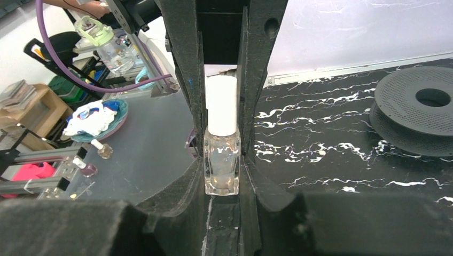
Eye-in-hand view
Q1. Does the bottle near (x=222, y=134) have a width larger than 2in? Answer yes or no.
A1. No.

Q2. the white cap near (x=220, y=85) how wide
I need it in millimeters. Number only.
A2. 16

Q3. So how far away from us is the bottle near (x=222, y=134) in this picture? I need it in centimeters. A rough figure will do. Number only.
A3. 13

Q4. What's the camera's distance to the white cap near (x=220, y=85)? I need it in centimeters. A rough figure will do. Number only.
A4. 12

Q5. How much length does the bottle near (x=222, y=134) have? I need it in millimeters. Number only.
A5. 68

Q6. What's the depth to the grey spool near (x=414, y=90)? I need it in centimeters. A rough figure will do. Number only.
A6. 48

